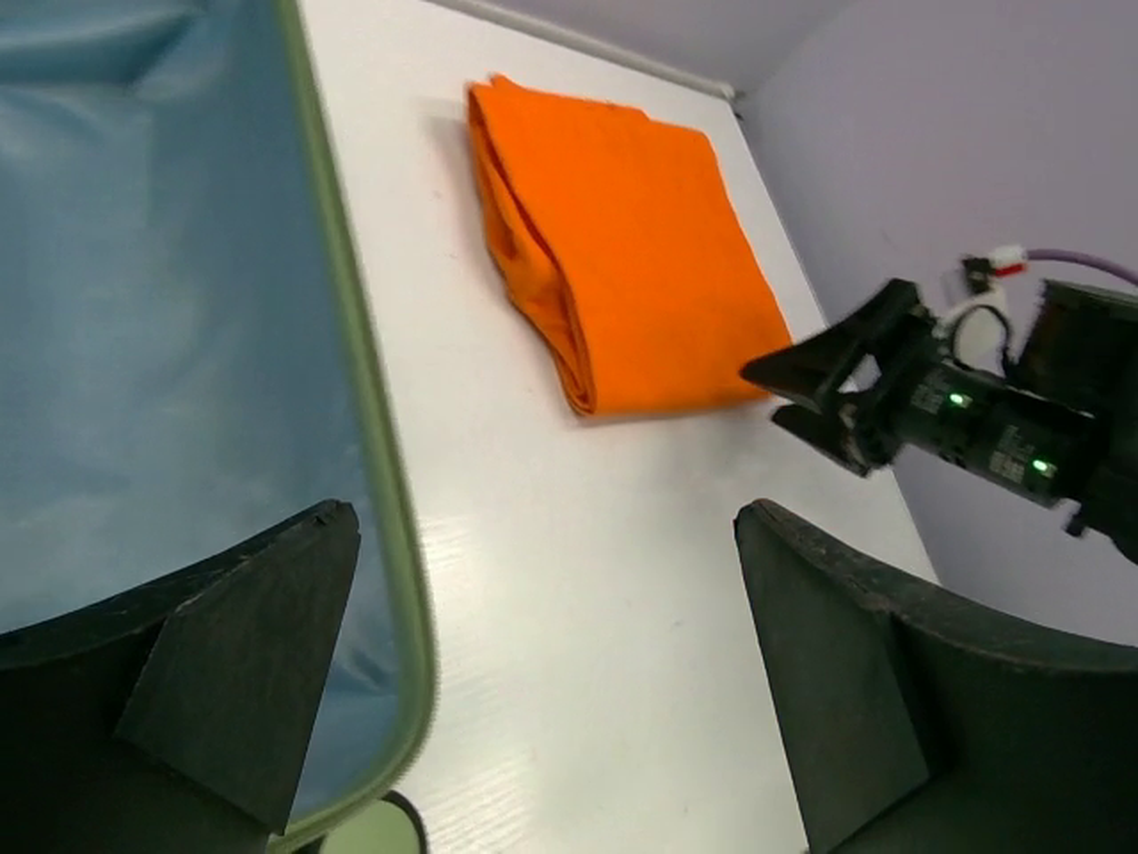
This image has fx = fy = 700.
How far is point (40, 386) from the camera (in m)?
0.297
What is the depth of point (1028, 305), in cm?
66.8
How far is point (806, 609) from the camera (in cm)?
11.0
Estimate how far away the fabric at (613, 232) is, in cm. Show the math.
Actual size ~ 27.1 cm
Edge pixels: (557, 96), (688, 409)
Size in the image = sqrt((688 - 557)**2 + (409 - 96)**2) = 339 px
Depth = focal length * actual size / size in the image = 700 * 27.1 / 339 = 56.0 cm
